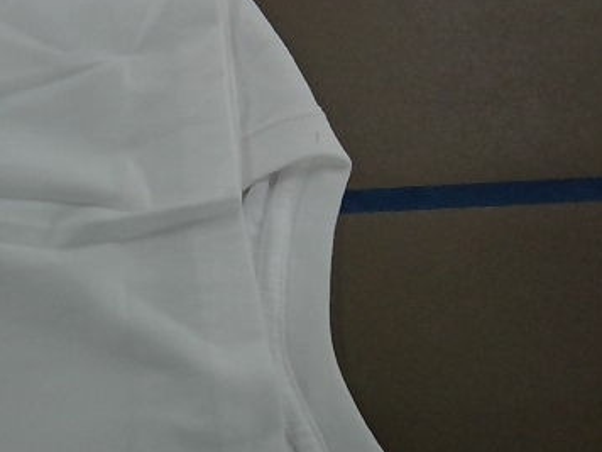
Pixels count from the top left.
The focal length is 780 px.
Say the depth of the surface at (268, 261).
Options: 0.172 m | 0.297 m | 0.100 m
0.297 m
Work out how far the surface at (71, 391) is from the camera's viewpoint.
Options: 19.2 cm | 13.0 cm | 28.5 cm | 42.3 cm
28.5 cm
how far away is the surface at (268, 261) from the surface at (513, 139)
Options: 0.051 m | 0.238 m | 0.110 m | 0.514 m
0.110 m
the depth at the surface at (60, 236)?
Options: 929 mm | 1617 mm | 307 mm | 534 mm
307 mm
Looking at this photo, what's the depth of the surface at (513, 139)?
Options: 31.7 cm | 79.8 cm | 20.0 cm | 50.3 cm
31.7 cm
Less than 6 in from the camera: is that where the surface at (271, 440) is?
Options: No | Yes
No
